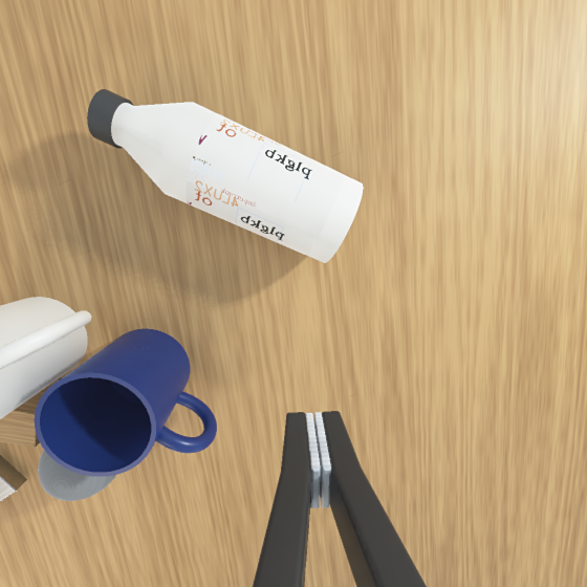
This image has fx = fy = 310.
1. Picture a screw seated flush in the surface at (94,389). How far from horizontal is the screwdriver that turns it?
0 degrees
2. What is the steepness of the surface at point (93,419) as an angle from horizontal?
90 degrees
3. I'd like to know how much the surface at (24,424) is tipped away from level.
0 degrees
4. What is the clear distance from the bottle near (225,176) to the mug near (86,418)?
106 millimetres
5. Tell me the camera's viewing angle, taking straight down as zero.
13 degrees
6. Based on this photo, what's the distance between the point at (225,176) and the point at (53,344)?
168 millimetres
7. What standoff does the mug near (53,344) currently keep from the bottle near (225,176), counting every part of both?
95 millimetres
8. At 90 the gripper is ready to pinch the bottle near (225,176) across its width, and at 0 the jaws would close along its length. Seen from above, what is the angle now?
24 degrees
